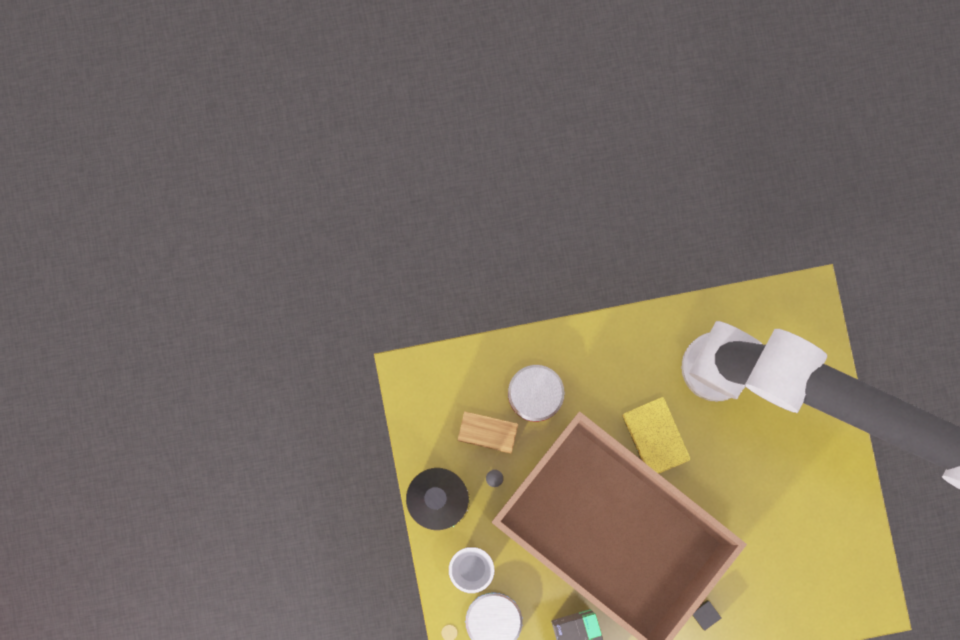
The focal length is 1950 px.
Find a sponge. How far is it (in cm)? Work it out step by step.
Location: (656, 436)
Opposite edges: (642, 406), (669, 468)
Span in the image = √((669 - 642)² + (468 - 406)²) = 68 px
Physical span ≈ 10.2 cm
Distance = focal length · physical span / span in the image = 1950 · 10.2 / 68 = 292.5 cm
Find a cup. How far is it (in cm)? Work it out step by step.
Location: (471, 570)
Opposite edges: (456, 555), (486, 585)
Span in the image = √((486 - 456)² + (585 - 555)²) = 42 px
Physical span ≈ 6.6 cm
Distance = focal length · physical span / span in the image = 1950 · 6.6 / 42 = 306.4 cm
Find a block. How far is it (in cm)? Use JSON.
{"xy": [706, 615], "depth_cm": 291.5}
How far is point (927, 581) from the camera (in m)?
3.69
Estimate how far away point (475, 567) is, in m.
2.95
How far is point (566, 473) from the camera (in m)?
2.97
